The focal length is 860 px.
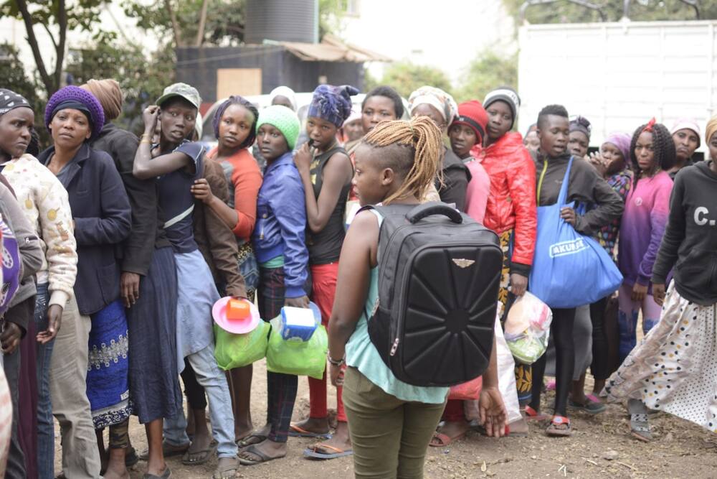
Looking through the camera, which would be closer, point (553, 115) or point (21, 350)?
point (21, 350)

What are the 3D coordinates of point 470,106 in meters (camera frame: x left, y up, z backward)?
(-0.69, 0.81, -5.25)

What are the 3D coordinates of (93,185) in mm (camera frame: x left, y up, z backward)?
(1252, 254, -4051)

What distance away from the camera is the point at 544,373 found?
5793mm

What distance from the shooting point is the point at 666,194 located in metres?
5.71

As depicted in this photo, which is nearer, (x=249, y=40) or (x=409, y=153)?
(x=409, y=153)

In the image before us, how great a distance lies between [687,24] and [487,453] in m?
9.44

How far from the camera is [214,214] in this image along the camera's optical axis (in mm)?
4520

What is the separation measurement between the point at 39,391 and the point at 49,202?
84 centimetres

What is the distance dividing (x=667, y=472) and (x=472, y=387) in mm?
1190

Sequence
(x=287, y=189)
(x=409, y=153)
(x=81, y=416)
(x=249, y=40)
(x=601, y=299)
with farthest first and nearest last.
(x=249, y=40) → (x=601, y=299) → (x=287, y=189) → (x=81, y=416) → (x=409, y=153)

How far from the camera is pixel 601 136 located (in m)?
13.0

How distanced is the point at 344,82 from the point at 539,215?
49.2 feet

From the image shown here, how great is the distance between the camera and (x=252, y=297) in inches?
197

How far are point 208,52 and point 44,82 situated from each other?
8300 mm

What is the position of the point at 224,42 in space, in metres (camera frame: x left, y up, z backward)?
(3.16, 4.62, -20.14)

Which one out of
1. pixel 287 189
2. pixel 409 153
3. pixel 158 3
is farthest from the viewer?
pixel 158 3

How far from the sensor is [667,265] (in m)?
5.23

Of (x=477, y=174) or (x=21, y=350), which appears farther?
(x=477, y=174)

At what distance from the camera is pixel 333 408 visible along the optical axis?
229 inches

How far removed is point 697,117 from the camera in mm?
12430

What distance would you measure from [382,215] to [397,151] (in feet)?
0.90

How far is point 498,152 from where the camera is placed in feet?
17.7
